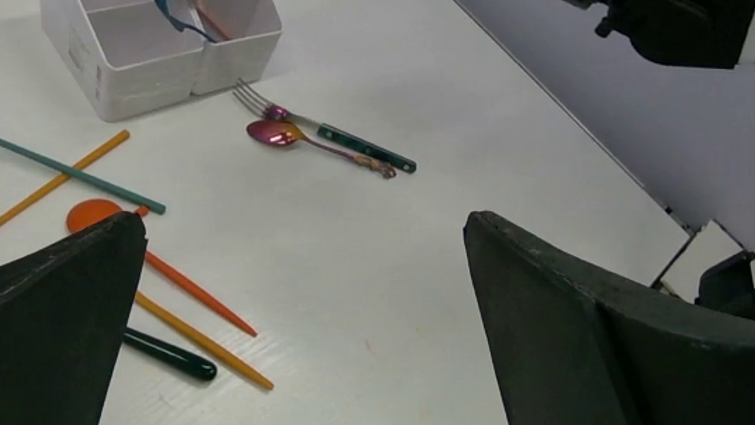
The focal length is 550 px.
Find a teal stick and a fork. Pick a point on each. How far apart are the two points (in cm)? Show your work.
Teal stick: pixel (59, 166), depth ≈ 44.1 cm
Fork: pixel (250, 97), depth ≈ 57.6 cm
Gap in the image plane ≈ 15.4 cm
Depth gap = 57.6 − 44.1 = 13.5 cm
Distance = √(gap in the image plane² + depth gap²) = √(15.4² + 13.5²) = 20.5 cm
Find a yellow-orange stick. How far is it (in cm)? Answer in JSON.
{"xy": [121, 135], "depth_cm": 48.4}
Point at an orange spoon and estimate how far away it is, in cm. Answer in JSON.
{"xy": [90, 210], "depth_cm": 43.4}
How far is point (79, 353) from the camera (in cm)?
11.2
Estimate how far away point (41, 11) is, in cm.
51.6
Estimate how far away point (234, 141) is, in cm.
53.3
